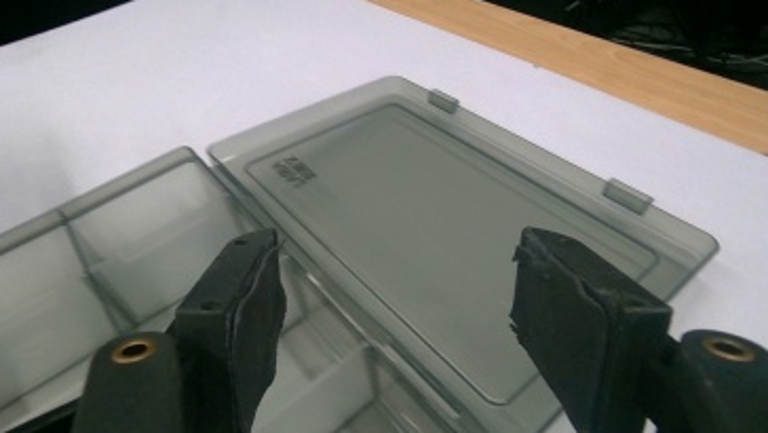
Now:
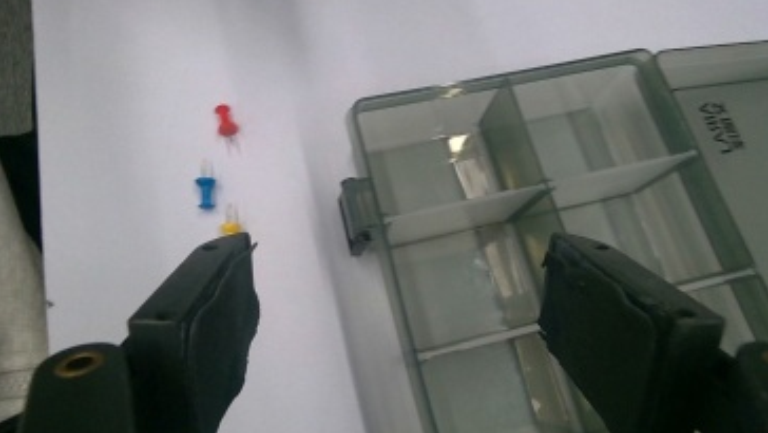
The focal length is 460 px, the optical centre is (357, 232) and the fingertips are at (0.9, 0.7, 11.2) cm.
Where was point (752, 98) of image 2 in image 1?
[318, 144]
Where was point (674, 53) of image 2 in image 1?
[230, 141]
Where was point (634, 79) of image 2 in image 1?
[201, 170]
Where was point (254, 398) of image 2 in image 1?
out of view
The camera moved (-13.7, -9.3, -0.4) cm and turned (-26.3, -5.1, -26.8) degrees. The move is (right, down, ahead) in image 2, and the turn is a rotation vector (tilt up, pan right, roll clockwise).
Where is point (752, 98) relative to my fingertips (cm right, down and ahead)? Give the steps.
In image 1: (318, 144)
Lens distortion: small
With the camera's turn undone = (318, 144) rotated by (26.3, 5.1, 26.8) degrees = (465, -108)
Parallax in x = 465 − 752 = -287 px
Pixels from centre = 465 − 357 = 108 px
Depth = (focal length × move right − pixels from centre × move ahead) ÷ parallax = (460 × (-13.7) − 108 × (-0.4)) ÷ (-287) = (-6302 − (-43.2)) ÷ (-287) = -6258.8 ÷ (-287) = 21.8 cm
Right of the camera ≈ 18.9 cm
Down from the camera ≈ -6.4 cm
From the fingertips = (right, down, depth) − fingertips = (18.9, -6.4, 21.8) − (0.9, 0.7, 11.2) = (18.0, -7.1, 10.6) cm
Between the fingers? no
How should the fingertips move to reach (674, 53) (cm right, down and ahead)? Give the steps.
In image 1: (230, 141)
Lens distortion: small
With the camera's turn undone = (230, 141) rotated by (26.3, 5.1, 26.8) degrees = (370, -164)
Parallax in x = 370 − 674 = -304 px
Pixels from centre = 370 − 357 = 13 px
Depth = (focal length × move right − pixels from centre × move ahead) ÷ parallax = (460 × (-13.7) − 13 × (-0.4)) ÷ (-304) = (-6302 − (-5.2)) ÷ (-304) = -6296.8 ÷ (-304) = 20.7 cm
Right of the camera = (x − centre x) × depth ÷ focal length = (674 − 357) × 20.7 ÷ 460 = 14.3 cm
Down from the camera = (y − centre y) × depth ÷ focal length = (53 − 232) × 20.7 ÷ 460 = -8.1 cm
From the fingertips = (right, down, depth) − fingertips = (14.3, -8.1, 20.7) − (0.9, 0.7, 11.2) = (13.4, -8.8, 9.5) cm
Between the fingers? no
